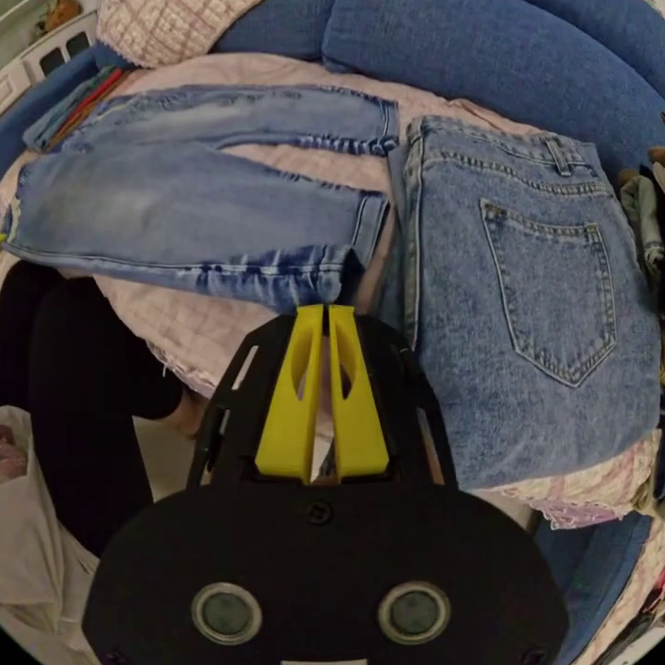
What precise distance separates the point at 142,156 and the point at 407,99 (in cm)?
59.4

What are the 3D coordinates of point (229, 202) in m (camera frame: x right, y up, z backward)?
(-0.150, 0.185, -0.338)

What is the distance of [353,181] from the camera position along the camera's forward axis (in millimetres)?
367

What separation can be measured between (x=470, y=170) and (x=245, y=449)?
34.0cm

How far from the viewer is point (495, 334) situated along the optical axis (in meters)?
0.20

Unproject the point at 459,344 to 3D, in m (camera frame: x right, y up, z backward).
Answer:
(0.102, -0.011, -0.199)

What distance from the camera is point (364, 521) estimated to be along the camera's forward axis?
0.05m

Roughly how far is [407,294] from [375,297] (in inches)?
2.71

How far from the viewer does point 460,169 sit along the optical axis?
0.25 meters

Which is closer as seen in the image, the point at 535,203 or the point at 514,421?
the point at 514,421

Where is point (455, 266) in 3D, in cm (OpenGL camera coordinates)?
(11.0, 5.8, -21.7)

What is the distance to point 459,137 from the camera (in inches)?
10.50

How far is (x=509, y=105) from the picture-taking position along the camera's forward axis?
1.271 feet

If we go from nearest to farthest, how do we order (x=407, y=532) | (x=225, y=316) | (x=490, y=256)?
(x=407, y=532) → (x=490, y=256) → (x=225, y=316)

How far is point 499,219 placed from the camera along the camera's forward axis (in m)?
0.24

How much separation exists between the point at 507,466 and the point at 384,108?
65.3 cm

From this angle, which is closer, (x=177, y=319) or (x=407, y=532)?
(x=407, y=532)

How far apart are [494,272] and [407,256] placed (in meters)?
0.09

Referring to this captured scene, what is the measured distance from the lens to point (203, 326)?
0.997 feet

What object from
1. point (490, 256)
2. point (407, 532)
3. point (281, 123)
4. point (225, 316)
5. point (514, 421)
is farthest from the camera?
point (281, 123)

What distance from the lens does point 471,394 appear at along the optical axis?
186 mm

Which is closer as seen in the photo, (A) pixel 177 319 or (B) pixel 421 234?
(B) pixel 421 234

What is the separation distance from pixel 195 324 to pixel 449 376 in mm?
286
